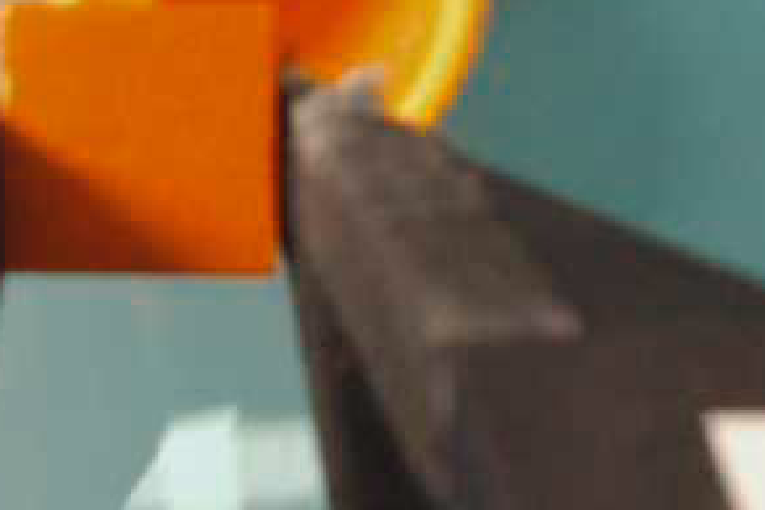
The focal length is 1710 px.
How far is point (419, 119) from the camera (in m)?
0.221
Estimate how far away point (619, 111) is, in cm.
26.9
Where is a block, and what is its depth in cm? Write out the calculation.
Position in the image: (135, 135)
Edges: (0, 135), (276, 139)
Size in the image = √((276 - 0)² + (139 - 135)²) = 276 px
True size ≈ 2.3 cm
Depth = focal length · true size / size in the image = 1710 · 2.3 / 276 = 14.2 cm
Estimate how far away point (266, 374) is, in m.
0.268
